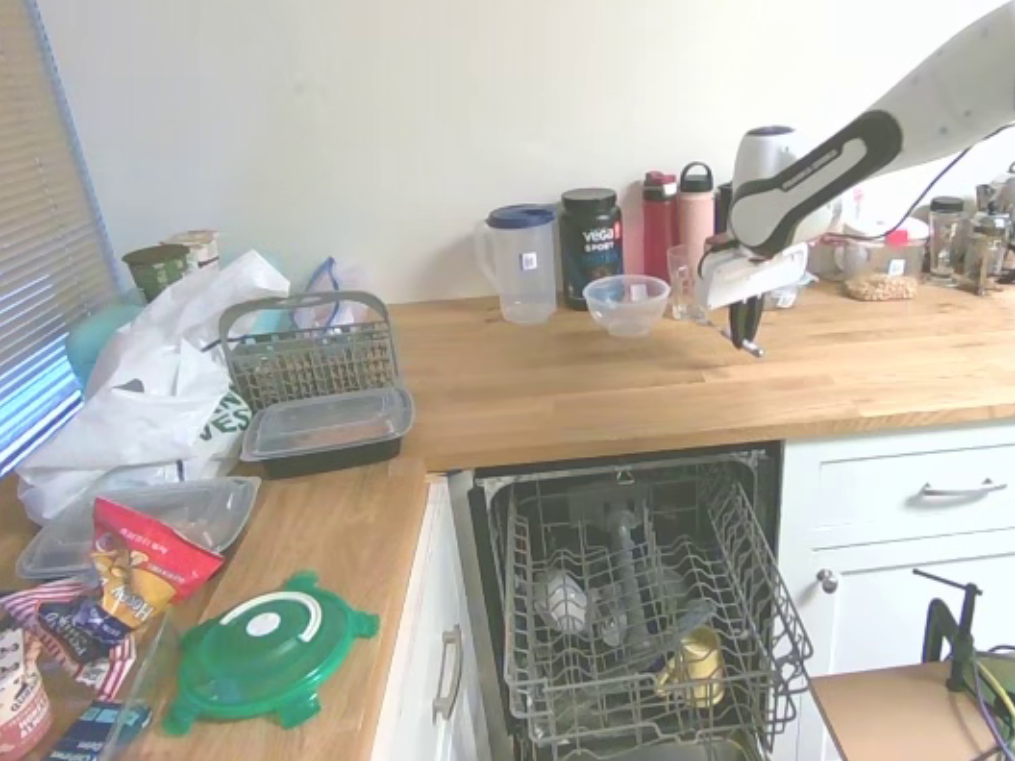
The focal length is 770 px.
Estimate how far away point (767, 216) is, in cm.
94.9
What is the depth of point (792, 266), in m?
1.191
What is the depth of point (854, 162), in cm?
85.7
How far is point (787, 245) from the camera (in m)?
0.968
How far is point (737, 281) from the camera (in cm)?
113.9
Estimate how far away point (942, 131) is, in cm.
81.2
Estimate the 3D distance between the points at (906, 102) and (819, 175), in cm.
11.8
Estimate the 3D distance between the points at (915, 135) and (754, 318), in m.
0.440
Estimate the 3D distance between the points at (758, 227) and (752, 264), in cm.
17.6
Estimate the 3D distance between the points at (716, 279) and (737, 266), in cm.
4.0
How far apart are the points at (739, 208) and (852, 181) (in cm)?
15.5
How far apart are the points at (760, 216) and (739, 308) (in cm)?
25.5
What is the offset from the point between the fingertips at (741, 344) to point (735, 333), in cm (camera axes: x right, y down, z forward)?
-1.2, -1.9, -1.4
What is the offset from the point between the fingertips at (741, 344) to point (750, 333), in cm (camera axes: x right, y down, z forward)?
1.2, -1.9, -1.9
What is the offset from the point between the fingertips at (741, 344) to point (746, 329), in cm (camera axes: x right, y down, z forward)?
0.4, -2.5, -2.8
